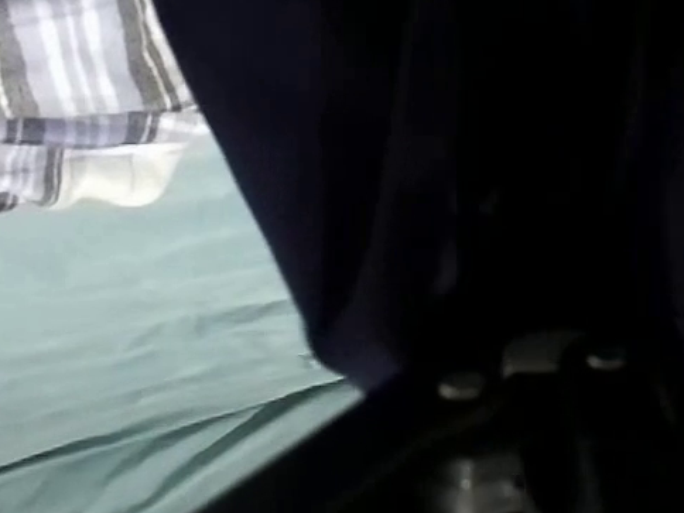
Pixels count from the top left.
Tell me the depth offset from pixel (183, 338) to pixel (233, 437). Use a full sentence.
The extra depth of pixel (233, 437) over pixel (183, 338) is 0.35 metres.
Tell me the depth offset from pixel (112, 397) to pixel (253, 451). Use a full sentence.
The extra depth of pixel (253, 451) over pixel (112, 397) is 0.18 metres.
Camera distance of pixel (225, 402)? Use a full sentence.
From where the picture was taken, pixel (225, 402) is about 1.20 metres away.
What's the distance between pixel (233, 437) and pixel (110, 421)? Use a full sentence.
Taking depth into account, pixel (233, 437) and pixel (110, 421) are 0.15 metres apart.
